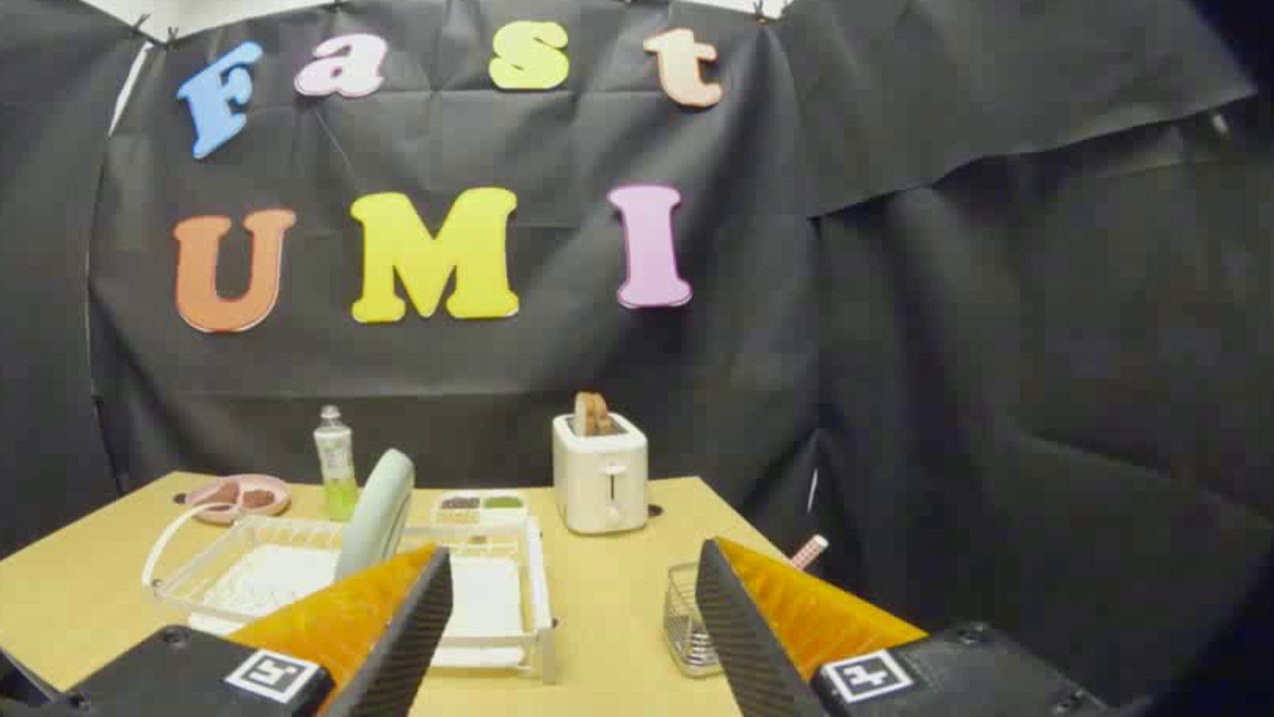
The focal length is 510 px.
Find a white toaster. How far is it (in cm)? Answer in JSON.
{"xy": [600, 474], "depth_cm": 70.2}
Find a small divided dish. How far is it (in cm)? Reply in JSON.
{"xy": [482, 502], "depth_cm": 80.8}
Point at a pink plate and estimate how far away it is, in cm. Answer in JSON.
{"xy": [239, 498], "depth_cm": 71.3}
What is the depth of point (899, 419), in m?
0.801
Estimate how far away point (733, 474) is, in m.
1.103
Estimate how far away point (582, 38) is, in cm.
105.1
